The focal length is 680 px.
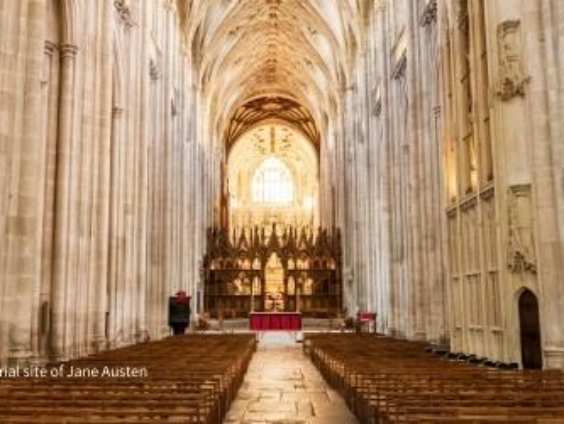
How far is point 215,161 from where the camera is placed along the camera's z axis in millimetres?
53043

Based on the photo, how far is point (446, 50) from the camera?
18.6m

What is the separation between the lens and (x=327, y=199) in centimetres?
5393

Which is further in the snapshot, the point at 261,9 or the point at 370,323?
the point at 261,9

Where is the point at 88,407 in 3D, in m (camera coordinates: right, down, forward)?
(-1.83, 1.86, 6.51)

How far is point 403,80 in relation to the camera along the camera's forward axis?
26.7 metres

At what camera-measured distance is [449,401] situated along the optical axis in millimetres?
6953

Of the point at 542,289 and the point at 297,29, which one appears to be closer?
the point at 542,289

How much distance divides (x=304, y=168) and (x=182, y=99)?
119 ft

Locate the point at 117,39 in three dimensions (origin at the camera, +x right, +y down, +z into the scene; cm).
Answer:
(-501, -525, 2092)

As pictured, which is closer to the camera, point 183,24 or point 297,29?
point 183,24

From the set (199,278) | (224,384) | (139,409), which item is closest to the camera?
(139,409)

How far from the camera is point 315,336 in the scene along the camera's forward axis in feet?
87.1

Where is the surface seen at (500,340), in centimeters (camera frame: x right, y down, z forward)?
(471, 275, 1457)

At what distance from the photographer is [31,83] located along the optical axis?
512 inches

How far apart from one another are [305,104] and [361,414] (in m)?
49.0

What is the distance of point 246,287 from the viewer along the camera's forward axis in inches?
1731

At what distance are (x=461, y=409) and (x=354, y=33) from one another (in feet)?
108

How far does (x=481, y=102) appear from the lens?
15.7 meters

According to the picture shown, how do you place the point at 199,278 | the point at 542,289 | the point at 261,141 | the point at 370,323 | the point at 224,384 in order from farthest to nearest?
the point at 261,141, the point at 199,278, the point at 370,323, the point at 542,289, the point at 224,384

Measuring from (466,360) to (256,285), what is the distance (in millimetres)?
28930

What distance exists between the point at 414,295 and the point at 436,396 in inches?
659

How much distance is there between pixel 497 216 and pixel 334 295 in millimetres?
30766
